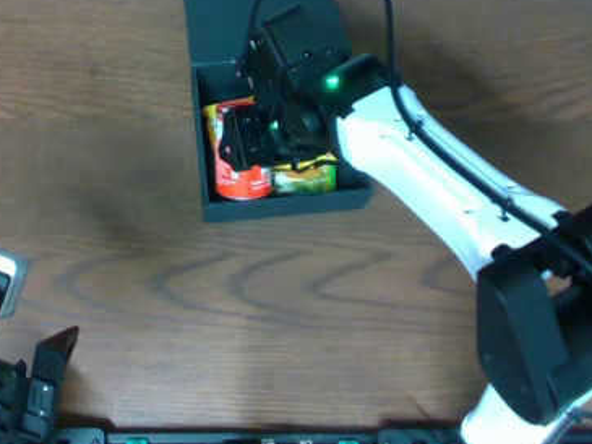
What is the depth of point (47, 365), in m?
0.51
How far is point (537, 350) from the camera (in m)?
0.45
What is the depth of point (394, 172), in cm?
55.0
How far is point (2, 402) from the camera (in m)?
0.49
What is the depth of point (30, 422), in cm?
51.7
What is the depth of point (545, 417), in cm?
46.2
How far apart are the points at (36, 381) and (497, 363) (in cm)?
31.0
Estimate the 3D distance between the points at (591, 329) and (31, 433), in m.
0.38
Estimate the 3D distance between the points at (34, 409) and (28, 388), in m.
0.02
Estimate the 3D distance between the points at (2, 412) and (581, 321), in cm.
38.3
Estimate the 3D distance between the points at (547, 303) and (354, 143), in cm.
19.1
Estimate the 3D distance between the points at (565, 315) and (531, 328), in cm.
5.5
